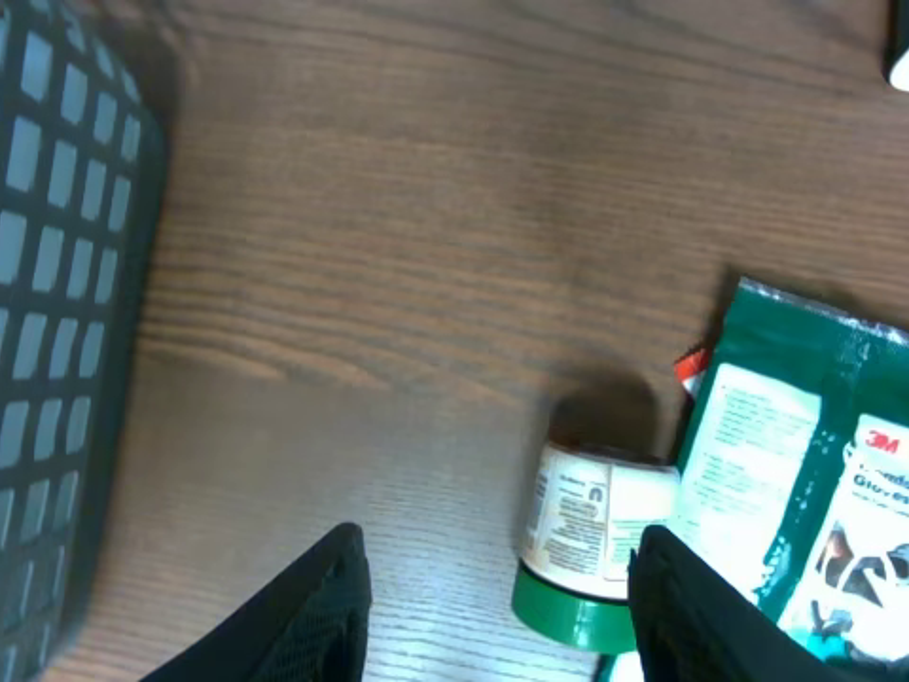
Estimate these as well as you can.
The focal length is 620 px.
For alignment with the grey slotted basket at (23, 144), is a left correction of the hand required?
Yes
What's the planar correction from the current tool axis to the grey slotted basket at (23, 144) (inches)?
Go 7.0 in to the left and 1.5 in up.
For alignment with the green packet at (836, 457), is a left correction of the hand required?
No
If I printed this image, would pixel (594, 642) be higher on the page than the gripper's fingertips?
No.
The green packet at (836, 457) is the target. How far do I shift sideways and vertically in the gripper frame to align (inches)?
The sideways and vertical offset from the gripper's axis to the green packet at (836, 457) is 6.6 in to the right and 4.3 in down.
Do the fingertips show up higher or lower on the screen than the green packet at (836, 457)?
The fingertips are lower in the photo.
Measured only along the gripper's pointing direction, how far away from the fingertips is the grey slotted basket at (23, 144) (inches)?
Roughly 6.6 in.
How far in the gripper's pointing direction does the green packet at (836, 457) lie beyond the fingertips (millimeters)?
173 mm ahead.
